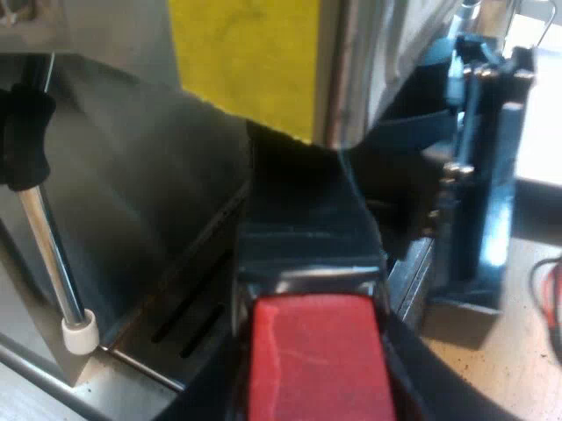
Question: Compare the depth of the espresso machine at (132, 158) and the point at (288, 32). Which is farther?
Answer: The espresso machine at (132, 158) is deeper.

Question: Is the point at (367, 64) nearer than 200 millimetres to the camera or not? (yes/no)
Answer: Yes.

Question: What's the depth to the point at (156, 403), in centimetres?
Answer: About 8.0 centimetres.

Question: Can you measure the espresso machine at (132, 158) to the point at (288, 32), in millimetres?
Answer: 163 millimetres

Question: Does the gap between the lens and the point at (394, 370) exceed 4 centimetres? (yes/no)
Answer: Yes.

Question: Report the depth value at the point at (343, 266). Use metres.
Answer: Roughly 0.095 metres from the viewpoint.

